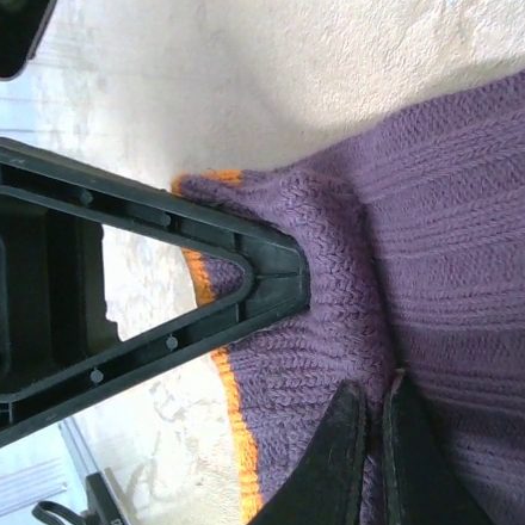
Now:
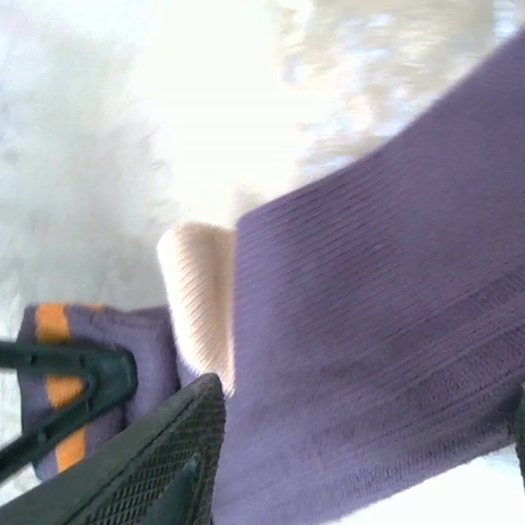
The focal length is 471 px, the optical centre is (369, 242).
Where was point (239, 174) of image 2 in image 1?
[302, 9]
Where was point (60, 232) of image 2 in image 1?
[146, 150]
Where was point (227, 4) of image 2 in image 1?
out of view
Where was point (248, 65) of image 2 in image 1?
out of view
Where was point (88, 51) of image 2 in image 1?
out of view
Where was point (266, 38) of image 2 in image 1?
out of view
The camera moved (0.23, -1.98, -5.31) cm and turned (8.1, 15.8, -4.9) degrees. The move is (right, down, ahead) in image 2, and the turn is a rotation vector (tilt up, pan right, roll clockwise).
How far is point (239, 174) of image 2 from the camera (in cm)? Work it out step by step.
Match in image 1: (302, 9)
Lens distortion: small
Without the rotation = (302, 9) rotated by (-8.1, -15.8, 4.9) degrees = (187, 63)
Parallax in y = 63 - 174 = -111 px
Pixels from centre = 63 - 242 = -179 px
Depth = (focal length × move down - pixels from centre × move ahead) / parallax = (471 × (-1.98) - (-179) × (-5.31)) / (-111) = (-932.58 - 950.49) / (-111) = -1883.07 / (-111) = 17.0 cm
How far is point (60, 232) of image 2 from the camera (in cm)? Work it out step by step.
Match in image 1: (146, 150)
Lens distortion: small
Without the rotation = (146, 150) rotated by (-8.1, -15.8, 4.9) degrees = (-26, 179)
Parallax in x = -26 - 60 = -86 px
Pixels from centre = -26 - 369 = -395 px
Depth = (focal length × move right - pixels from centre × move ahead) / parallax = (471 × 0.23 - (-395) × (-5.31)) / (-86) = (108.33 - 2097.45) / (-86) = -1989.12 / (-86) = 23.1 cm
